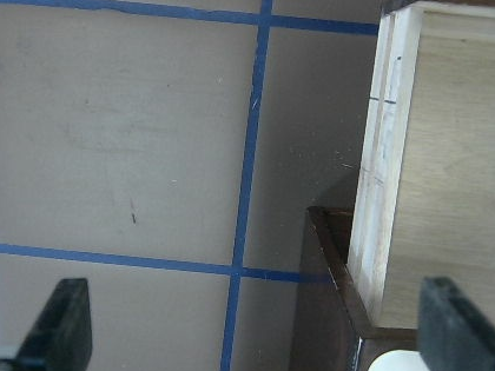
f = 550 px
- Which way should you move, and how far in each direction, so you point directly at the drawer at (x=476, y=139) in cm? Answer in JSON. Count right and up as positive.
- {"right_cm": 16, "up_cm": 0}
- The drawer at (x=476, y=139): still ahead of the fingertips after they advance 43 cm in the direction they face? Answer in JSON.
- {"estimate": false}
